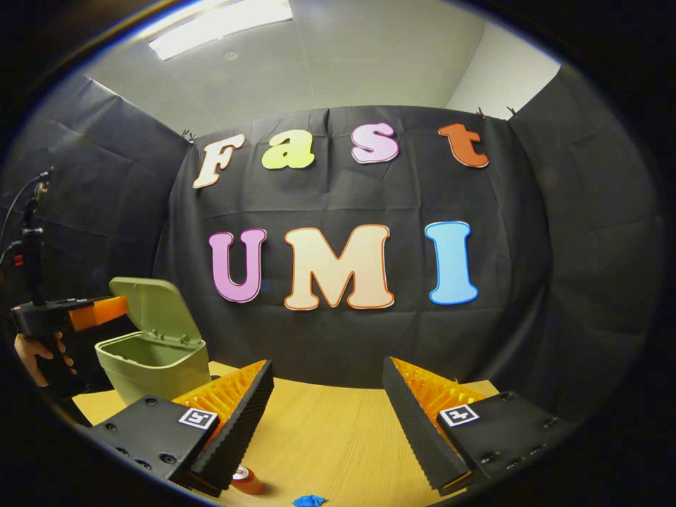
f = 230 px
Of the surface at (257, 276) and the surface at (181, 391), the lower depth value goes to the surface at (181, 391).
A string stretched from the surface at (430, 228) to the surface at (158, 372) would measure 795 mm.
In this photo, of the surface at (221, 118) and the surface at (430, 228), the one closer to the camera is the surface at (430, 228).
The surface at (158, 372) appears at a camera distance of 208 mm.
The 3D distance between the surface at (194, 273) and the surface at (181, 391) comes to 665 mm.
The segment joining the surface at (221, 118) and the surface at (257, 276) has a length of 2530 mm.
